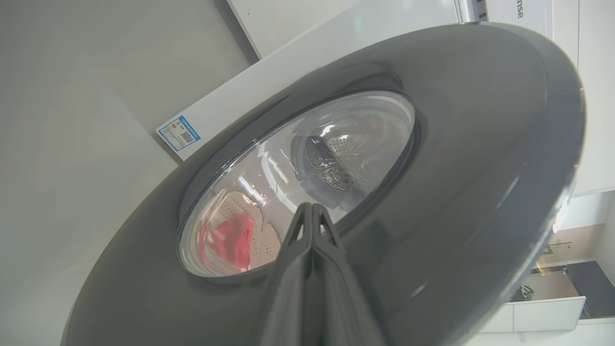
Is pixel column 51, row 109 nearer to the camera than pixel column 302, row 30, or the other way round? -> Pixel column 302, row 30 sits closer.
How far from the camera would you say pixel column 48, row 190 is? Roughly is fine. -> Roughly 414 mm.
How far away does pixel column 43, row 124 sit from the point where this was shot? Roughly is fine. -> It's 441 mm away.
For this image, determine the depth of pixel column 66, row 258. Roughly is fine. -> Close to 402 mm.
